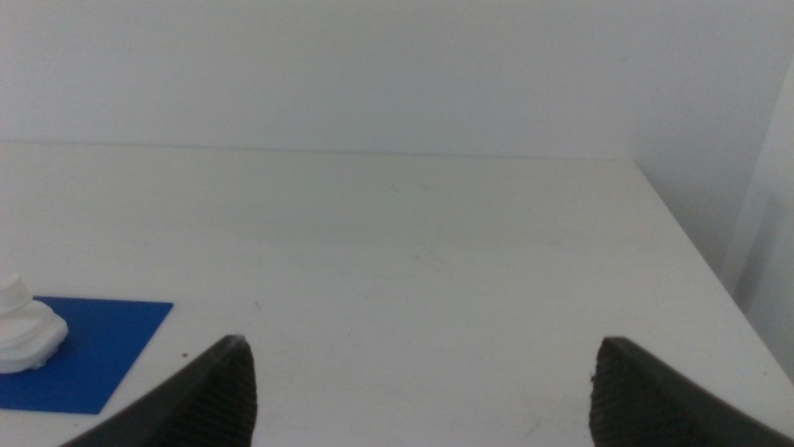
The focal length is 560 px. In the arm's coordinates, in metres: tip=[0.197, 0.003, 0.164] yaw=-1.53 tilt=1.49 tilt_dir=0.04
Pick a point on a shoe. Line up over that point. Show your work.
Shoe: at (25, 328)
Spot straight below the gripper: below the image
Error right in the image ≈ -0.225 m
Error up in the image ≈ 0.178 m
Image right, in the arm's axes = (cos(yaw), sin(yaw)) = (cos(-1.53), sin(-1.53)) = (0.041, -0.999)
Image up, in the arm's axes = (-sin(yaw), cos(yaw)) = (0.999, 0.041)
Move = error right × image right + error up × image up = -0.225 × (0.041, -0.999) + 0.178 × (0.999, 0.041) = (0.169, 0.232) m
Goal = tip + move = (0.197, 0.003) + (0.169, 0.232) = (0.366, 0.235) m
Distance to move = √(0.169² + 0.232²) = 0.287 m
Lined up before the move (within 0.02 m)? 0.287 ≥ 0.02, so no
